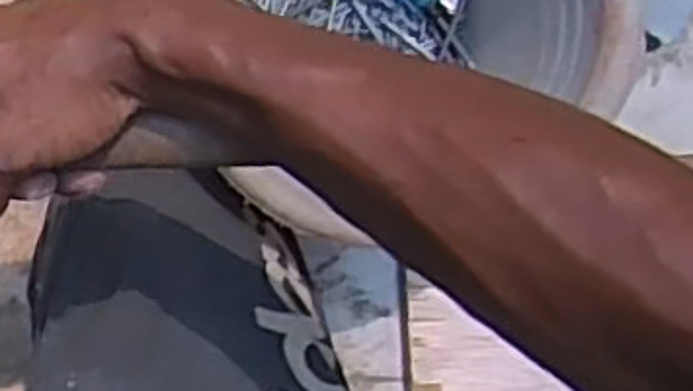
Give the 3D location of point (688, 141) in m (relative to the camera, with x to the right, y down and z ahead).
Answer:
(0.231, -0.038, 0.801)

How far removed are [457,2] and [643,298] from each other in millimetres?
454

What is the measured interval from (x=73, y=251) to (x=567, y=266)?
0.332 m

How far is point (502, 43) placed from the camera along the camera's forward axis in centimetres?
70.2

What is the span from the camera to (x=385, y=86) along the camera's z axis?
346 mm

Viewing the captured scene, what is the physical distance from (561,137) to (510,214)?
2.6cm

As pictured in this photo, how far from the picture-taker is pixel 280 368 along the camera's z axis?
1.787 ft

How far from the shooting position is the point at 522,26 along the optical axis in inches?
26.97

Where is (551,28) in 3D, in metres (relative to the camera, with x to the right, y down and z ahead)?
(0.116, -0.097, 0.657)

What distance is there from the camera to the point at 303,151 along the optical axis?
363 millimetres

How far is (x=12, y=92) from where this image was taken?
0.372 meters

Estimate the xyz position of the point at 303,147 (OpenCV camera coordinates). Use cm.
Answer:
(-1.4, -1.6, 36.0)

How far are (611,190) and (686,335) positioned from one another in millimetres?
44

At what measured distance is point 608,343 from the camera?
319mm

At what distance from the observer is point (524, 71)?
2.226 feet

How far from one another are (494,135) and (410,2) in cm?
42.5

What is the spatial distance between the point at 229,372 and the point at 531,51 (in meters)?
0.278

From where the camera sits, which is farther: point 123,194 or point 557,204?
point 123,194

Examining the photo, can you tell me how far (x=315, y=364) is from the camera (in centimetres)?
55.9
